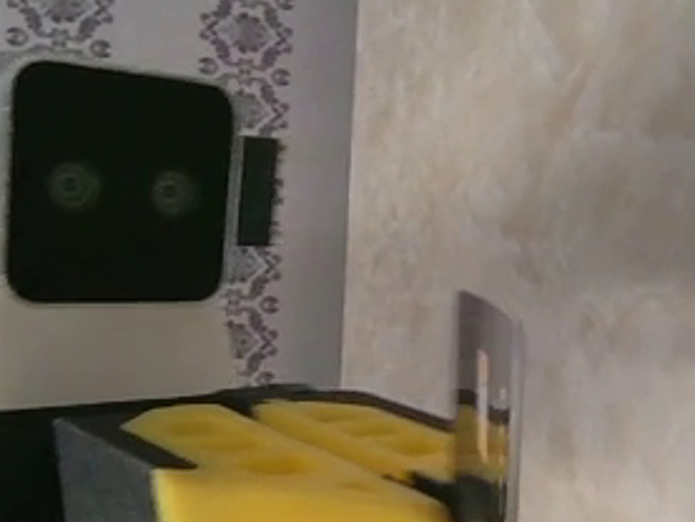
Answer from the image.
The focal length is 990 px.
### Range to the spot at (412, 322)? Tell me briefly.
The spot at (412, 322) sits about 59.2 centimetres away.

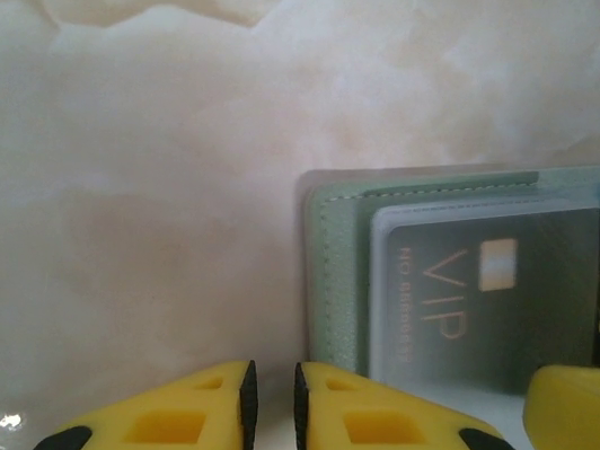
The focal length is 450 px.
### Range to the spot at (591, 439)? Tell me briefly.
The spot at (591, 439) sits about 7.9 centimetres away.

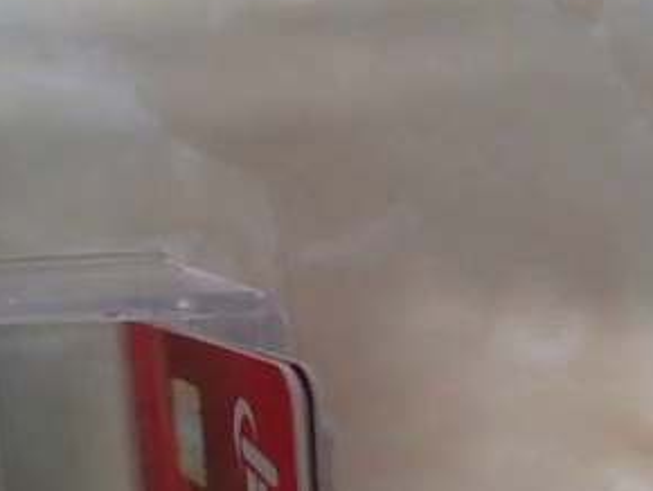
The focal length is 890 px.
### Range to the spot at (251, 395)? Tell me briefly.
The spot at (251, 395) sits about 8.9 centimetres away.

